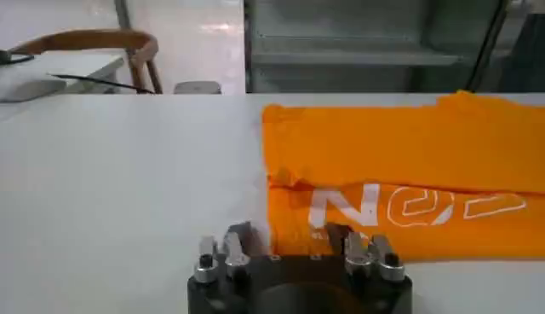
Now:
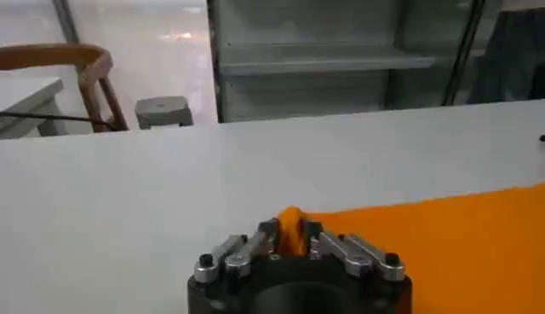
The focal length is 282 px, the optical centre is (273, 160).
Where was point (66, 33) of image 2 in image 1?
[121, 22]
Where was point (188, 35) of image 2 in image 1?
[224, 27]
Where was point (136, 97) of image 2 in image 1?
[176, 80]
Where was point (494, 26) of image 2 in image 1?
[521, 27]
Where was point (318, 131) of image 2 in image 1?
[321, 104]
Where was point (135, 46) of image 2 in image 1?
[178, 34]
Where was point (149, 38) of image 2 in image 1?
[190, 28]
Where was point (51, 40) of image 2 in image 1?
[107, 27]
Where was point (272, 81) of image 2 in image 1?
[300, 72]
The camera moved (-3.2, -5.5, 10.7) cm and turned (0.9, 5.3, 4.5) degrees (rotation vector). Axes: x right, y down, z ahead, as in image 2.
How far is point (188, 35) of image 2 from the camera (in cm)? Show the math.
In image 1: (224, 27)
Lens distortion: small
Corrected for the turn = (224, 27) rotated by (-0.9, -5.3, -4.5) degrees = (187, 35)
Disparity in x = 187 - 188 = -1 px, too small to triangulate
Estimated depth ≈ 146.9 cm
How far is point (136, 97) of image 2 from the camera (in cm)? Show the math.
In image 1: (176, 80)
Lens distortion: small
Corrected for the turn = (176, 80) rotated by (-0.9, -5.3, -4.5) degrees = (140, 91)
Disparity in y = 91 - 97 = -6 px, too small to triangulate
Estimated depth ≈ 159.5 cm
